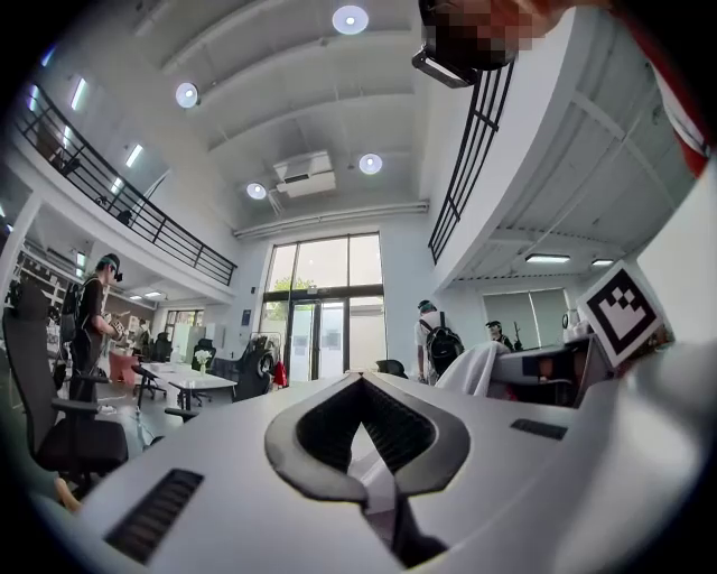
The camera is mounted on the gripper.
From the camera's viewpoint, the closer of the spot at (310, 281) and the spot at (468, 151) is the spot at (468, 151).
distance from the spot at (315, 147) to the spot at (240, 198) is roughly 3.42 metres
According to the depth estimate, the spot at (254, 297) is 4.64 metres from the camera.
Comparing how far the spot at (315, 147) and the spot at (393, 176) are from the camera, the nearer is the spot at (315, 147).
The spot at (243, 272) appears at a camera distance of 5.02 metres.
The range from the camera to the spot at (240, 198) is 5.04 metres.
